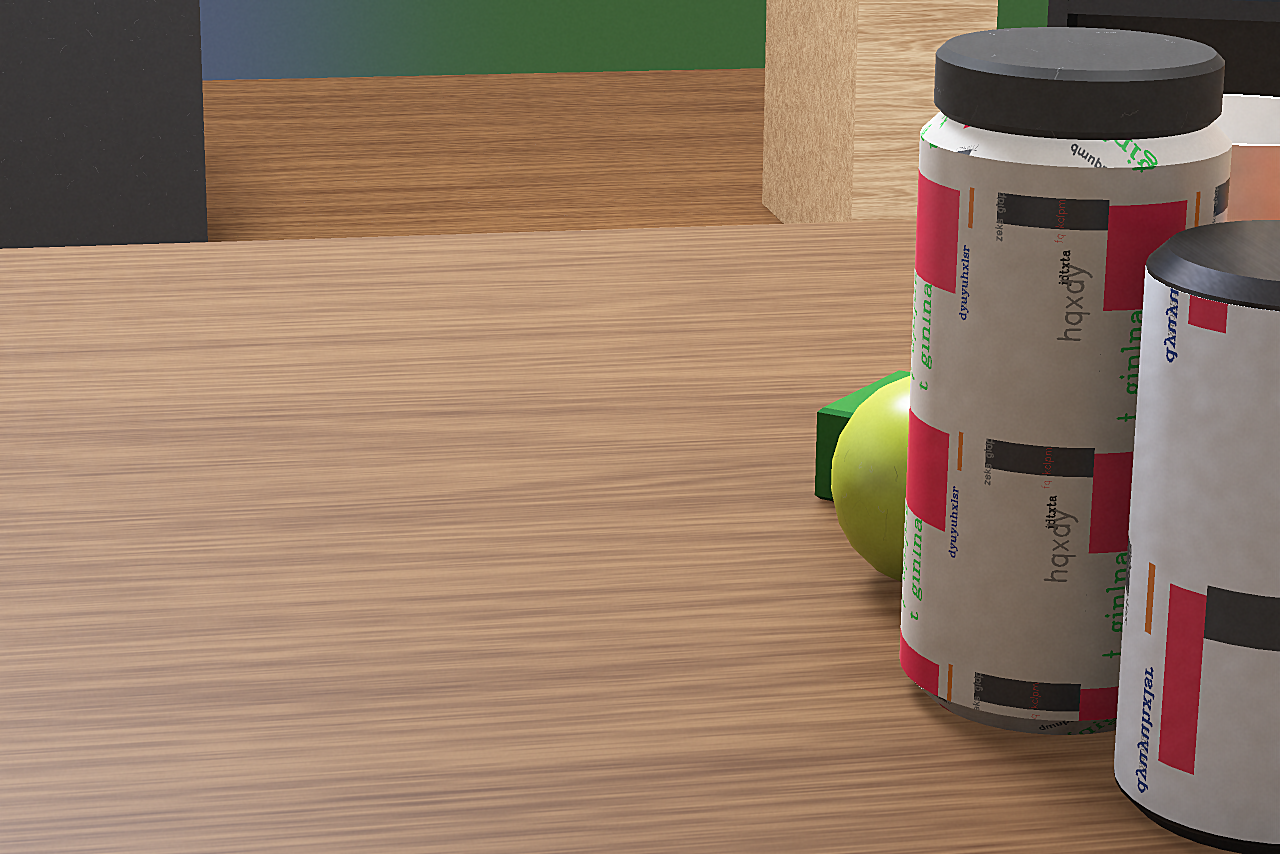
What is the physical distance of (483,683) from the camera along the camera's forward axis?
67.2 cm

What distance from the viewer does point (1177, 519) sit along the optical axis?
1.885ft

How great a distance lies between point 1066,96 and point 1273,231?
0.05m

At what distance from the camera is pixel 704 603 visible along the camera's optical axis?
726mm

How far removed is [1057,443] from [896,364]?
328 millimetres

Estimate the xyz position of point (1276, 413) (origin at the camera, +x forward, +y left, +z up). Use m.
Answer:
(0.555, -0.125, 0.003)

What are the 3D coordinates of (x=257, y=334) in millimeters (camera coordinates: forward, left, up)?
(976, 132, 32)

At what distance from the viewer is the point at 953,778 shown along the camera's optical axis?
622mm

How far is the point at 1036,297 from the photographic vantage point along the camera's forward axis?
24.10 inches

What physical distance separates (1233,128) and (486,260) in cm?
29.9

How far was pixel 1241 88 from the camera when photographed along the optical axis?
7.776 feet

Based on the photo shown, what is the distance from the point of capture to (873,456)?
71.5 centimetres

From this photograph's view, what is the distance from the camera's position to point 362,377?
92.5cm

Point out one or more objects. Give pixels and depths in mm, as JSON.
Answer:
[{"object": "jar", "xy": [1040, 354], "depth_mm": 615}]

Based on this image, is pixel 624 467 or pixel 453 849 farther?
pixel 624 467

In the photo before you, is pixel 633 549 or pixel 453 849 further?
pixel 633 549

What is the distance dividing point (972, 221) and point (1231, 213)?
26.4 cm

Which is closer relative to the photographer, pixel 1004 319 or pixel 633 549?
pixel 1004 319
